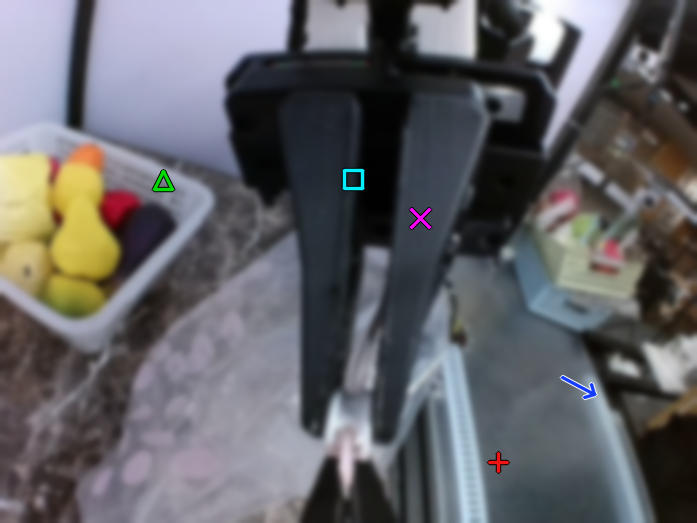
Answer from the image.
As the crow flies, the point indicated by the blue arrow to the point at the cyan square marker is 746 millimeters.
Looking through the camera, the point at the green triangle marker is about 439 millimeters away.
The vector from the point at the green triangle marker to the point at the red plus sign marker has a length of 565 millimeters.
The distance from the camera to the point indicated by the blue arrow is 575 millimeters.
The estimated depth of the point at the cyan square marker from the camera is 82 millimeters.
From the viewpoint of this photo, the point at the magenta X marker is 76 millimeters away.
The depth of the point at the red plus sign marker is 405 millimeters.
